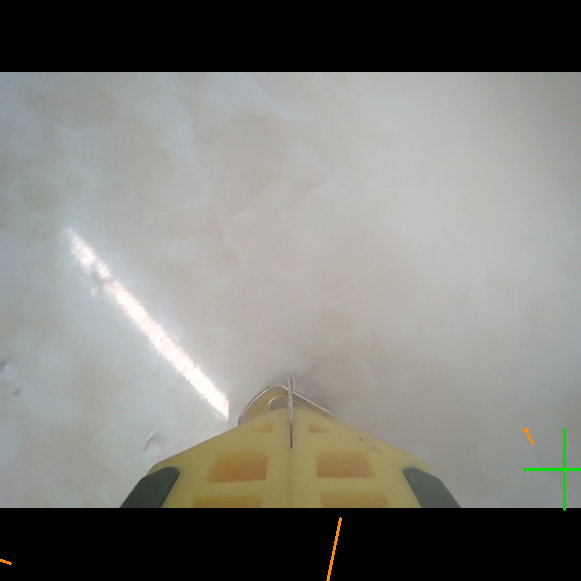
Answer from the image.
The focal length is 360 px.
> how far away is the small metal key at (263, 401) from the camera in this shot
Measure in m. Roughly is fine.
0.10 m
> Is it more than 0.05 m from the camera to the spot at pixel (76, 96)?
yes
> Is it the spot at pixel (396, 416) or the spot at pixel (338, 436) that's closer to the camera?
the spot at pixel (338, 436)
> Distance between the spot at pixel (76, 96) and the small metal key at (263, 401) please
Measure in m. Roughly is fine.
0.10 m
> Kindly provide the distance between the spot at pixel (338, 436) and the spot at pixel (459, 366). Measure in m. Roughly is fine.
0.04 m
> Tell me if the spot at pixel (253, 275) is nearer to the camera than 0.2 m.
yes
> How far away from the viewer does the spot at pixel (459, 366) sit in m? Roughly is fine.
0.10 m
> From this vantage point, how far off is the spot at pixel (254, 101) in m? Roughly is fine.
0.09 m
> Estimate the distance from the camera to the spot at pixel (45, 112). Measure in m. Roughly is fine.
0.10 m
